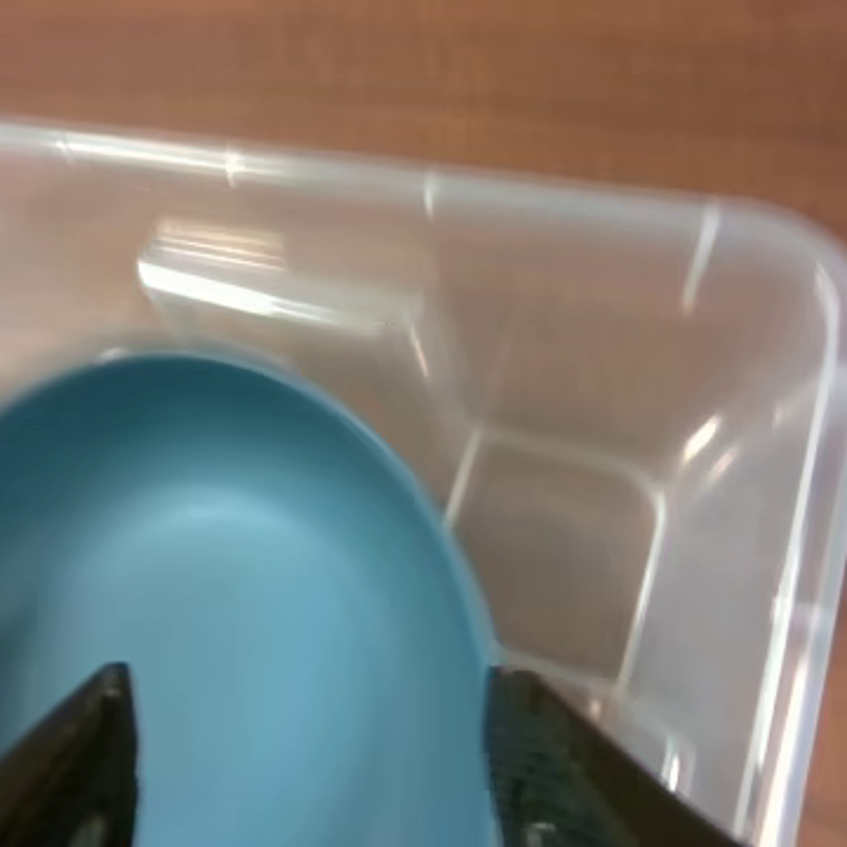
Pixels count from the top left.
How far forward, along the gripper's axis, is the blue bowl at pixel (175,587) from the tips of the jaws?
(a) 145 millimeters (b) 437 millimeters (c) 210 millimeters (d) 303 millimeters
(a)
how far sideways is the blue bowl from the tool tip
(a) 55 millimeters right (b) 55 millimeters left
(b)
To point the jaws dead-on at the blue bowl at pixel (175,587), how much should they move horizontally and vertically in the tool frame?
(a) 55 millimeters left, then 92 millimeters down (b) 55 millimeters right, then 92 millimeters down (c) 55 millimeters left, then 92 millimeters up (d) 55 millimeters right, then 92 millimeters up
(a)
